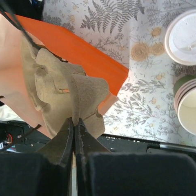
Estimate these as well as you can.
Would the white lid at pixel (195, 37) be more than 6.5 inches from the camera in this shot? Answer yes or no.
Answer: yes
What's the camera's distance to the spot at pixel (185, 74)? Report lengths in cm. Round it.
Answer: 44 centimetres
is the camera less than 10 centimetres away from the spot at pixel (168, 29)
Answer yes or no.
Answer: no
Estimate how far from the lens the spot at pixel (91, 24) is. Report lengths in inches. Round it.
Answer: 18 inches
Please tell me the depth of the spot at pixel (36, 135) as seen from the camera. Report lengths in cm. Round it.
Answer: 59 centimetres
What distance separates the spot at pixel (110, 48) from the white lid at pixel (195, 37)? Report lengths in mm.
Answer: 198 millimetres
